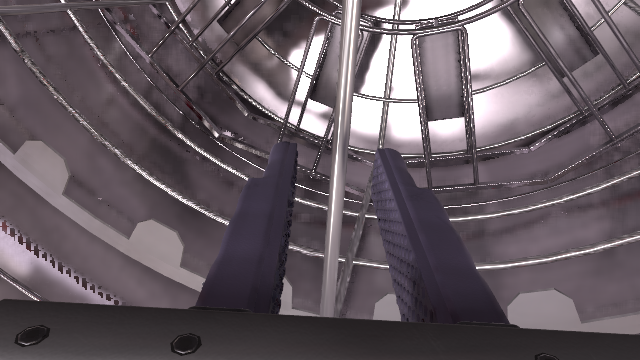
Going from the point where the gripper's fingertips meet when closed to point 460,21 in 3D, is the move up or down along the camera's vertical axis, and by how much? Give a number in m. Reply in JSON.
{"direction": "up", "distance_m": 0.138}

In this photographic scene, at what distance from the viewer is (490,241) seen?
0.416 metres

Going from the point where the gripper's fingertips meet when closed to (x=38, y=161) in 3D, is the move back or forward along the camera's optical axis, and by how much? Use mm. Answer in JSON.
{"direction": "forward", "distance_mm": 82}

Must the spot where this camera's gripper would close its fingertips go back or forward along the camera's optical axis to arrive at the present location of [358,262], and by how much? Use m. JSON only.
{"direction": "forward", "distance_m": 0.151}

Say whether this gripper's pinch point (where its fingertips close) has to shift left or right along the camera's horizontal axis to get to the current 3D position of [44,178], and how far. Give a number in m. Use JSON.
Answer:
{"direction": "left", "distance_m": 0.191}

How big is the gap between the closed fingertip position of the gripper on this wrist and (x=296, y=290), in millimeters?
186

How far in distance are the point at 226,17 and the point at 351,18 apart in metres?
0.413

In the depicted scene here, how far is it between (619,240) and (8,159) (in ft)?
1.377

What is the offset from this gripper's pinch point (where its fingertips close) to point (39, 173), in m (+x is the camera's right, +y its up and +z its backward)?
(-0.194, -0.001, -0.086)

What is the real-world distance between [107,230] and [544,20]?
0.478 meters

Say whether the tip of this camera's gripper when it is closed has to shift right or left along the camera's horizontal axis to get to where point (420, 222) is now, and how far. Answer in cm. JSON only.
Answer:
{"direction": "right", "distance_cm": 2.4}

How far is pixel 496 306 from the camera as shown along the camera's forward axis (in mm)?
101

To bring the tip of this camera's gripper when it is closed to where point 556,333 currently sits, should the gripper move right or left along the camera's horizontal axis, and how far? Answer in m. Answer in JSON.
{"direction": "right", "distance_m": 0.035}

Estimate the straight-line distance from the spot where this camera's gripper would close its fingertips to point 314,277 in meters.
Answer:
0.197

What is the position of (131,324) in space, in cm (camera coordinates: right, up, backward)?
(-3.1, -2.4, -7.3)

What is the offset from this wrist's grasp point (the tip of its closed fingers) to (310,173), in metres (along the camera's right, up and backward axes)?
(-0.018, 0.002, -0.284)

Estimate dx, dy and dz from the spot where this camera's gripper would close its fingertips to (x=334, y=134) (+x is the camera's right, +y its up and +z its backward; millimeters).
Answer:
(0, 17, -5)

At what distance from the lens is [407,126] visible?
650 millimetres

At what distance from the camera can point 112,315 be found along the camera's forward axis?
0.246ft

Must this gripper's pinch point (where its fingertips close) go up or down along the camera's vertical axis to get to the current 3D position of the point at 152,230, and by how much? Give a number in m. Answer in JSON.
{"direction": "down", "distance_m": 0.039}
